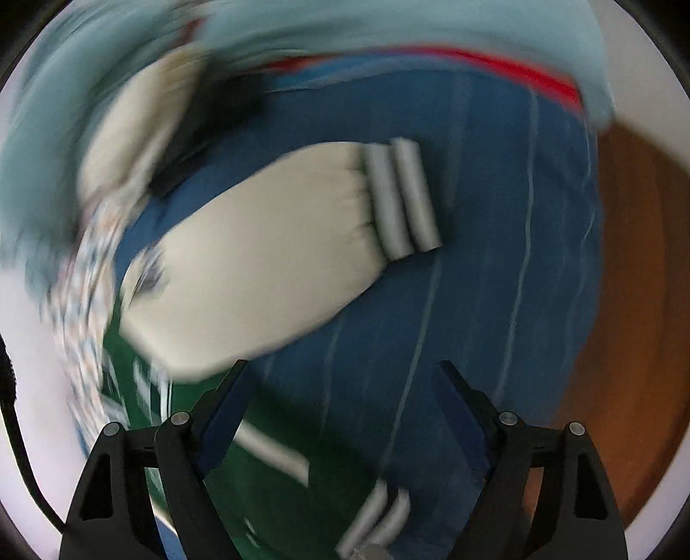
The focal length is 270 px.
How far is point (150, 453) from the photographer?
5.2 cm

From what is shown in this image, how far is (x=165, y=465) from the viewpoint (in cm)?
4.7

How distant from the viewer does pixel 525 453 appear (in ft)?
0.167

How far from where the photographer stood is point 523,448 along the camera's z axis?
0.053 m

